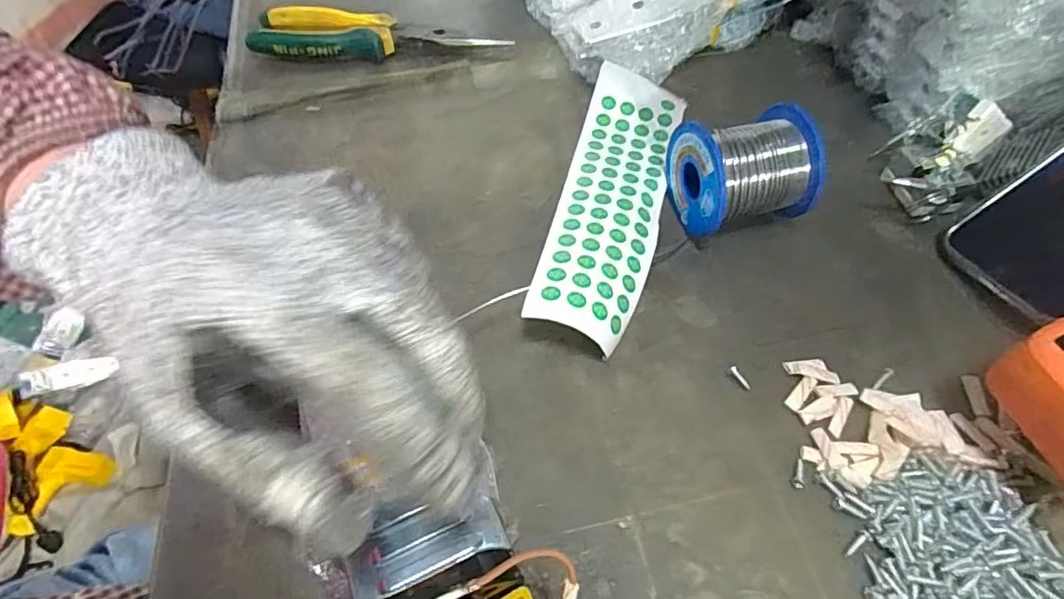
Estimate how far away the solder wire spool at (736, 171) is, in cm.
32.4
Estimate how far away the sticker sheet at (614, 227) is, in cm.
33.6
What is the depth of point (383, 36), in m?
0.43
